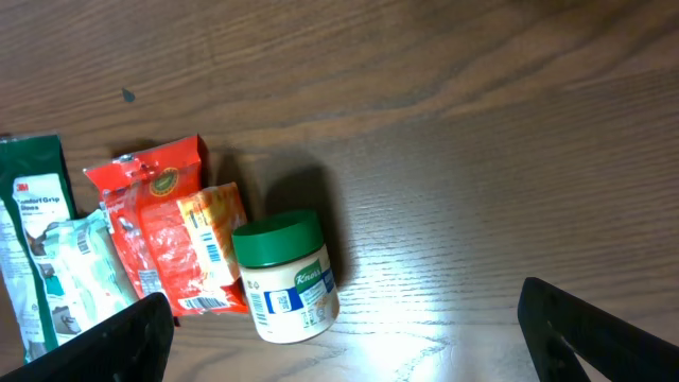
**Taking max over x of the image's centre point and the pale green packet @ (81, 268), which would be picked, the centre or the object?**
the centre

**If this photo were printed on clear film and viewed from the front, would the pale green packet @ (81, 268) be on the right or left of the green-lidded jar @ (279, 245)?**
left

